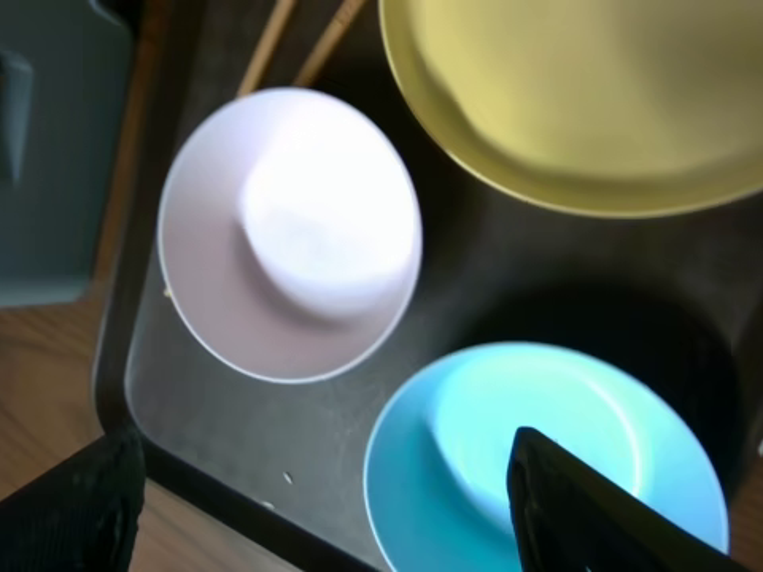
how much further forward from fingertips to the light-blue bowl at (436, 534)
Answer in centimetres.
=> 8.7 cm
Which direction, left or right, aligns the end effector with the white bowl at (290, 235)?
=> Left
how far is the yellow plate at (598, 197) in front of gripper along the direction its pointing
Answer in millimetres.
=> 124 mm
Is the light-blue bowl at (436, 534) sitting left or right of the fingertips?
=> Right
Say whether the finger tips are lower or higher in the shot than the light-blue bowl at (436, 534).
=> Higher
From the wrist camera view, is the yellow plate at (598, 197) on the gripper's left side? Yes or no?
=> No
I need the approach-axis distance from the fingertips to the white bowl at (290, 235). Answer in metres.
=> 0.174 m
